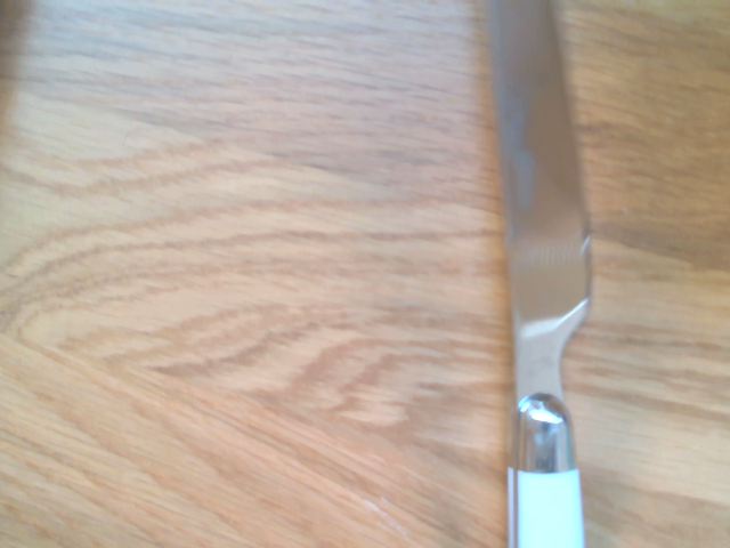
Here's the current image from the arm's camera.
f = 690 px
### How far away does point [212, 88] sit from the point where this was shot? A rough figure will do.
Its depth is about 146 mm.

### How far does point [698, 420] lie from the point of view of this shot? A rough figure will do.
Somewhere near 149 mm.

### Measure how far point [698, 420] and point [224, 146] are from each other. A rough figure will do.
Around 116 mm, point to point.

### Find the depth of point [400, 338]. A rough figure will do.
Looks like 147 mm.

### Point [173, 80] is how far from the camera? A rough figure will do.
Around 145 mm.

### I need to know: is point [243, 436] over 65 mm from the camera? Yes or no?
yes

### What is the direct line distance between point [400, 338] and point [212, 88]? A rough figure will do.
Just about 66 mm.

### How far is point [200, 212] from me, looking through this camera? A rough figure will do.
145 mm.

